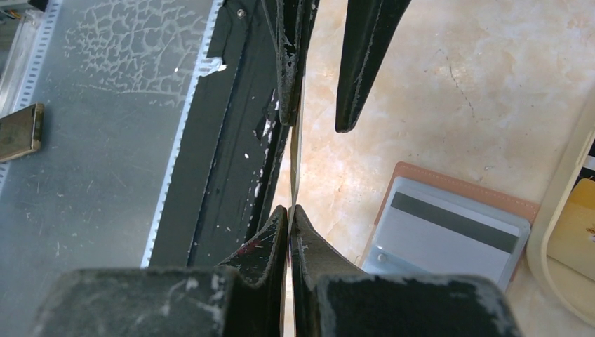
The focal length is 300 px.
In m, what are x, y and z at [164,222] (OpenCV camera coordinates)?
(-0.152, 0.059, 0.344)

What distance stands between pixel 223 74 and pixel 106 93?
7.96 inches

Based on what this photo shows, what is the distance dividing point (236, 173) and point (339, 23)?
0.188m

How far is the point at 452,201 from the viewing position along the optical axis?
0.226 m

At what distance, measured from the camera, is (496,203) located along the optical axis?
0.222 metres

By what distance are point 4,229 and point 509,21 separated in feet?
2.302

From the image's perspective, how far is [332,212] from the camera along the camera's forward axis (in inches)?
10.87

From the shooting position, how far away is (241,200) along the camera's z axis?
12.37 inches

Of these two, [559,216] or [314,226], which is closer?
[559,216]

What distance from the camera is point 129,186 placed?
1.233 ft

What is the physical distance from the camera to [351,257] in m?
0.262

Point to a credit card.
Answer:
[295,165]

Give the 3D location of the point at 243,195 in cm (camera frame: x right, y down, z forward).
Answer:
(-5.7, 2.6, 31.4)

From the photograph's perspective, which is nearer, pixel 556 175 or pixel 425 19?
pixel 556 175

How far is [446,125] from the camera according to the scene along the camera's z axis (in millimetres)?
250

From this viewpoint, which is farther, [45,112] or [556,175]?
[45,112]

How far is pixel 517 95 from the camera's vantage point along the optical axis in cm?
23.3

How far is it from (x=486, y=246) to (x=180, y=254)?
287 mm
